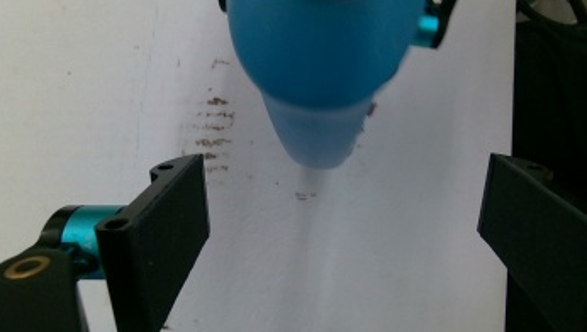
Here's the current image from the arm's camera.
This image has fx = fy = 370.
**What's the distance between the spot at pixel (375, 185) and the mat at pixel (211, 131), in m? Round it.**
0.14 m

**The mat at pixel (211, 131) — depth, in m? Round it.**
0.30 m

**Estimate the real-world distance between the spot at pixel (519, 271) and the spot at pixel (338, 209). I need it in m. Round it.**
0.20 m

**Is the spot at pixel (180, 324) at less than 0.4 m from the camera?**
yes

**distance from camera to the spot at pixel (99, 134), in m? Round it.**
0.31 m

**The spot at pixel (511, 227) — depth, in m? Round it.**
0.09 m

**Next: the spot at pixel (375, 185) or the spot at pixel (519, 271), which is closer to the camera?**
the spot at pixel (519, 271)

